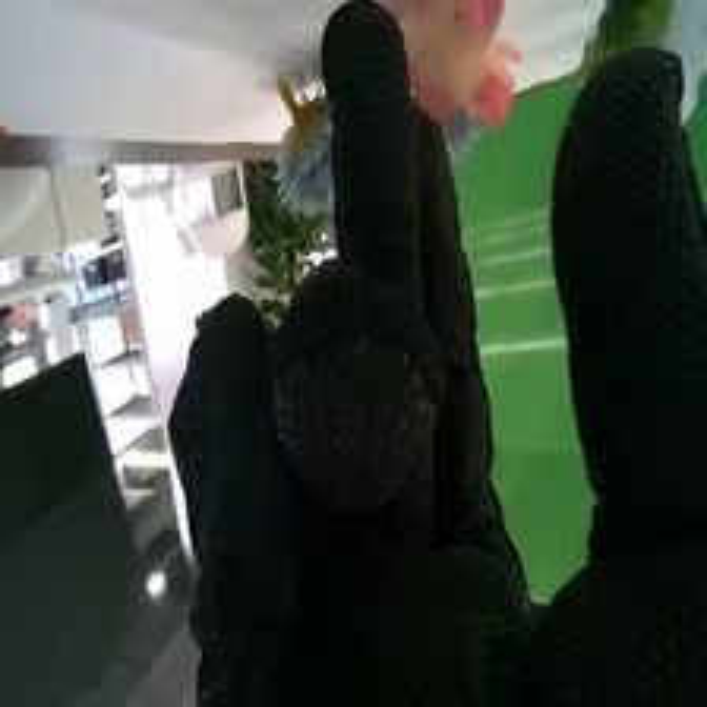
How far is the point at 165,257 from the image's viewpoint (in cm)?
280.5

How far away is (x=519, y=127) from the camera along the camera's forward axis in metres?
1.03

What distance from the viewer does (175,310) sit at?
9.389 ft

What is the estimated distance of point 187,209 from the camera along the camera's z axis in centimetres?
258.3

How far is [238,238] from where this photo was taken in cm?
262.8

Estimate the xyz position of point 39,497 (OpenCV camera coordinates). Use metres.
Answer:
(-0.583, 0.151, 0.649)

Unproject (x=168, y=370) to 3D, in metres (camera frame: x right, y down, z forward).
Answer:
(-1.579, 0.095, 2.980)

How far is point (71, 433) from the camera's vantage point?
2.308 feet

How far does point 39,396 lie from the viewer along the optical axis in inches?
25.98

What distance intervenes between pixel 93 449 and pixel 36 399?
115 mm

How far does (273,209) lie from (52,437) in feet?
7.42

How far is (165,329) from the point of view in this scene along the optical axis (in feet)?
9.59

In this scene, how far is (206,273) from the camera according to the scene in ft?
8.93

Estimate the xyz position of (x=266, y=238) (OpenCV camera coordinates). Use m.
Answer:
(-0.725, -0.509, 2.867)
